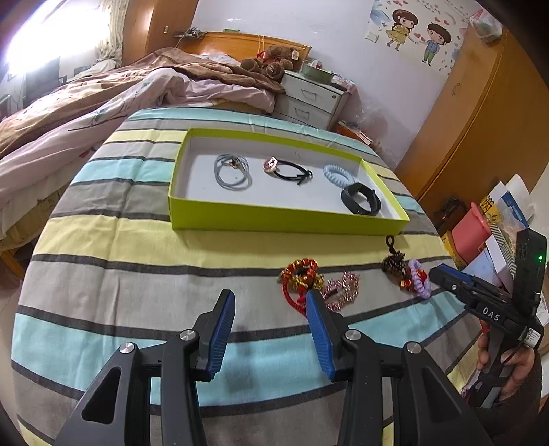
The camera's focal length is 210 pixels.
Which object has the greater depth, point <424, 328> or the striped bedspread seen at <102, 247>?

point <424, 328>

Find the distance between the shallow green cardboard tray seen at <274, 216> and the camera.

~18.0 cm

What depth would a depth sensor at the camera report for the red tasselled ornament seen at <302, 274>?

~16.2 cm

Please report the distance between the lens and point <270, 78>.

~106.7 cm

